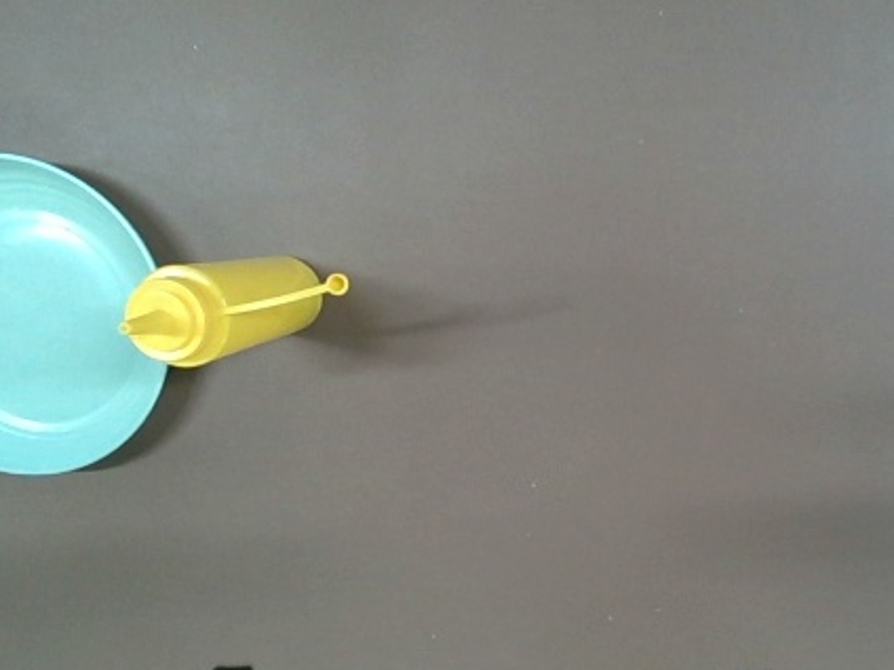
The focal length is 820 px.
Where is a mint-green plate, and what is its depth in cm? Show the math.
Location: (9, 268)
Opposite edges: (21, 156), (21, 473)
Apparent size = 473 - 156 = 317 px
Physical size: about 19.7 cm
Depth = focal length * physical size / apparent size = 820 * 19.7 / 317 = 51.0 cm
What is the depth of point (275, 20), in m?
0.480
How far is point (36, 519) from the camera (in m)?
0.551
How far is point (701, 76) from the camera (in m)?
0.476
